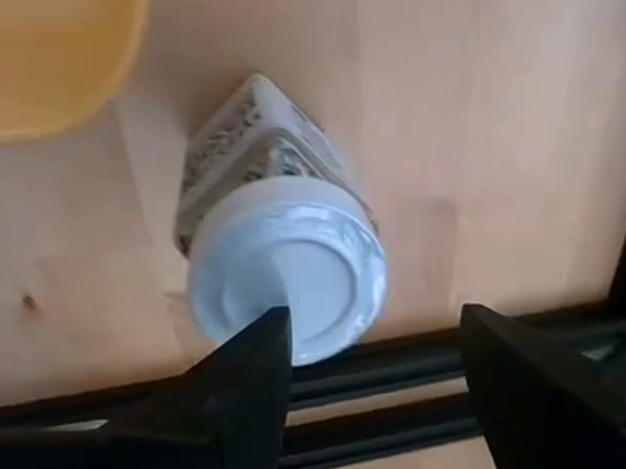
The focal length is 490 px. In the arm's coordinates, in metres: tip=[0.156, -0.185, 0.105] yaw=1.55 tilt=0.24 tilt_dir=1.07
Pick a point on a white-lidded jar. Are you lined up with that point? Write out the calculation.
White-lidded jar: pixel (275, 236)
Where the gripper would land: (354, 298)
Offset right in the picture ≈ -0.019 m
Offset up in the picture ≈ 0.019 m
Picture right, in the arm's axes = (cos(yaw), sin(yaw)) = (cos(1.55), sin(1.55)) = (0.021, 1.000)
Picture up, in the arm's axes = (-sin(yaw), cos(yaw)) = (-1.000, 0.021)
Move = offset right × picture right + offset up × picture up = -0.019 × (0.021, 1.000) + 0.019 × (-1.000, 0.021) = (-0.019, -0.019) m
Goal = tip + move = (0.156, -0.185) + (-0.019, -0.019) = (0.137, -0.204) m
Length of the move = √((-0.019)² + (-0.019)²) = 0.027 m
Lined up (within 0.02 m)? 0.027 ≥ 0.02, so no
